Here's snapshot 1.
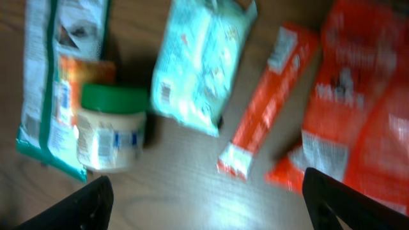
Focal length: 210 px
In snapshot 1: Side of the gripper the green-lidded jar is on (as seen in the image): left
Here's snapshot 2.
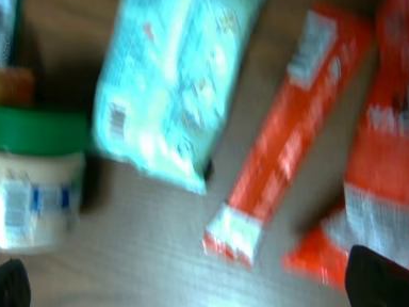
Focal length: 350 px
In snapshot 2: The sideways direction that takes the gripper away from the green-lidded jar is right.
